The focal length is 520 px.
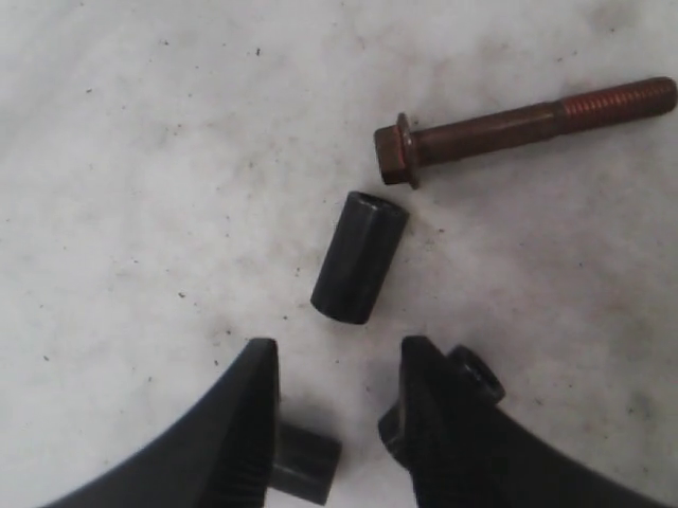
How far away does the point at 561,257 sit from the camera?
0.467 feet

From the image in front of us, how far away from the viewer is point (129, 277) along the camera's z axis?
16.5cm

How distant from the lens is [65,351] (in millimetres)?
173

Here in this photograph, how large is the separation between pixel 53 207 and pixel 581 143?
15.8 centimetres

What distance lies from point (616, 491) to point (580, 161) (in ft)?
0.31

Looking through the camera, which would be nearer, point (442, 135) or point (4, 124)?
point (442, 135)

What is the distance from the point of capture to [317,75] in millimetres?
146

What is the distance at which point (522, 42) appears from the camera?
0.14 m

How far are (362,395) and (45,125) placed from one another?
0.13 metres

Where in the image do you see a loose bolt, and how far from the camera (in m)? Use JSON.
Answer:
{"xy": [520, 128], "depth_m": 0.130}

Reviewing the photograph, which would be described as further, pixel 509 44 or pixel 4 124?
pixel 4 124

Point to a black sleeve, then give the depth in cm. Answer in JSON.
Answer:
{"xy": [361, 256], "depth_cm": 13.6}

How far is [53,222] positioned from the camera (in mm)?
166

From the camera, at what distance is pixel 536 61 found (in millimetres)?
136

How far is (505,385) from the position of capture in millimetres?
150

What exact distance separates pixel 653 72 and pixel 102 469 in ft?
0.68

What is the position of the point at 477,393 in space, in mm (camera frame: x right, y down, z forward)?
(24, 29, 91)

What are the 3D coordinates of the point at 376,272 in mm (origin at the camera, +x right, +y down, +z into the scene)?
(10, 12, 138)
